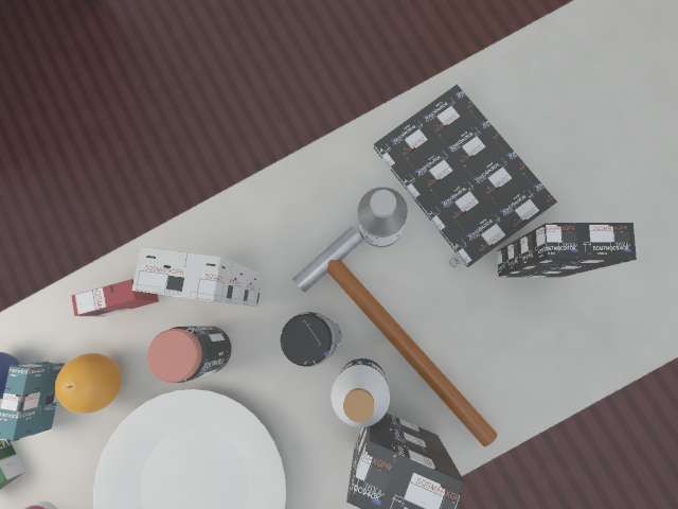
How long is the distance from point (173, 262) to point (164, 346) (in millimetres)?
111

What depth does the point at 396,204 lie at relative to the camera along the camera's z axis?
52.9cm

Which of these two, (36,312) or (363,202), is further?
(36,312)

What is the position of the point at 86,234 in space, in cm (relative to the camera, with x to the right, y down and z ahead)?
(-88.8, -6.9, 156.3)

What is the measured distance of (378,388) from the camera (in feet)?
1.526

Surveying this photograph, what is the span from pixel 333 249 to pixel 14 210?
5.014 feet

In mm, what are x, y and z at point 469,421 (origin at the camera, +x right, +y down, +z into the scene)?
(167, 213, 567)

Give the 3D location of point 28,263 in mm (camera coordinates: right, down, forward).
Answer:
(-1093, 32, 1563)

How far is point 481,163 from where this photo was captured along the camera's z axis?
62.6 centimetres

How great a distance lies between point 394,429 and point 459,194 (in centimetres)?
32.3

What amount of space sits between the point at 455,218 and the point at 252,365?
348 millimetres

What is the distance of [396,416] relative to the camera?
0.598 m

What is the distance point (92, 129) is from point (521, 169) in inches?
61.57

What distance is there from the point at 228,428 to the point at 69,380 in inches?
8.30

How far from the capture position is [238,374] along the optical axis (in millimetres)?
622

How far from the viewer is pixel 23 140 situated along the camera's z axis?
1.637 meters

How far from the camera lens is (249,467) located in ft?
1.957

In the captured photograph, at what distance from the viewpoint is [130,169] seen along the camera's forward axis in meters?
1.588

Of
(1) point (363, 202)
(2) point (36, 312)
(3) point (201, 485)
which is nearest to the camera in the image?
(1) point (363, 202)

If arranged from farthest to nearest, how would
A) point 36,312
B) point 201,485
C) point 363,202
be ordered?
1. point 36,312
2. point 201,485
3. point 363,202

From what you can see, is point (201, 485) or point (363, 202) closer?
point (363, 202)

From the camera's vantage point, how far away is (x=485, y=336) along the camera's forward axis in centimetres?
60.5
